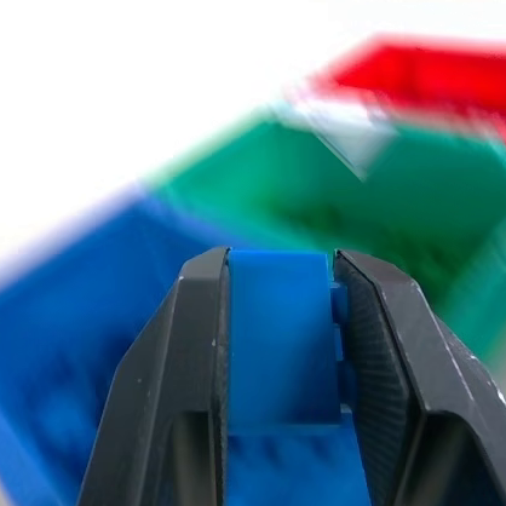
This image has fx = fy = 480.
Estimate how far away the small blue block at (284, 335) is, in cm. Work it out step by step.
Physical size ≈ 2.9 cm
Opposite edges: (284, 252), (284, 424)
Apparent size = 424 - 252 = 172 px
Distance = focal length × physical size / apparent size = 480 × 2.9 / 172 = 8.1 cm
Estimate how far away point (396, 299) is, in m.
0.072
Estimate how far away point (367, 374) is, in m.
0.073
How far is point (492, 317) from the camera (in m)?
0.213
